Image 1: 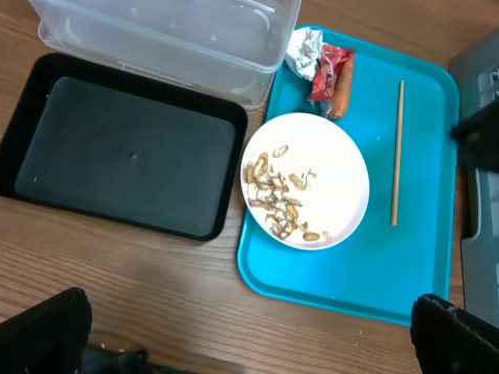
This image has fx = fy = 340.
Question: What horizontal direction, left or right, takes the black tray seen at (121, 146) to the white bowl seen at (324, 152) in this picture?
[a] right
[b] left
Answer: a

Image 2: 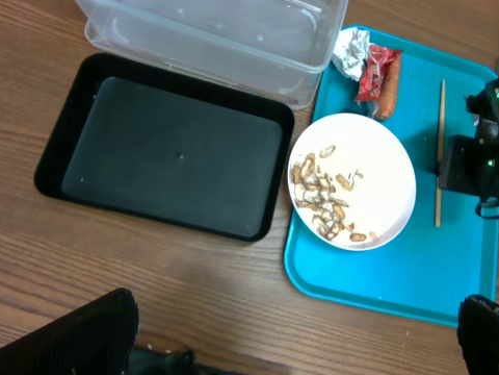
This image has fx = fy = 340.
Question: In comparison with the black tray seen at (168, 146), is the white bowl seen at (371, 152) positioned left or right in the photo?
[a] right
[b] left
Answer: a

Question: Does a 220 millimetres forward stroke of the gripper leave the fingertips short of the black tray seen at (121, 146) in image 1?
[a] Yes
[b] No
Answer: a

